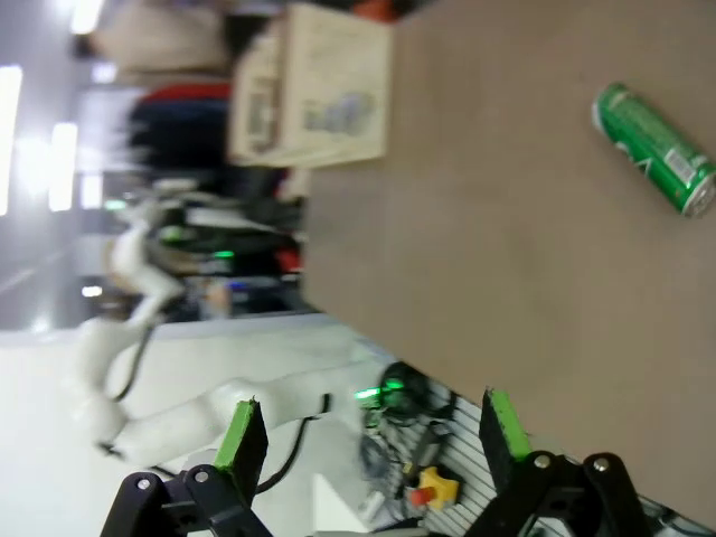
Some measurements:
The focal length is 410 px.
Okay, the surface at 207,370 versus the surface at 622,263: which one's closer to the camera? surface at 622,263
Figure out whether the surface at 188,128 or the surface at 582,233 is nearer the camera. surface at 582,233
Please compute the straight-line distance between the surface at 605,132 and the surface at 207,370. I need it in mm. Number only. 1543
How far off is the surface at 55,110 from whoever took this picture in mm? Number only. 1714
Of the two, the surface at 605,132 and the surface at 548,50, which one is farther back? surface at 548,50
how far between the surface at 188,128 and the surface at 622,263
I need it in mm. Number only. 1570
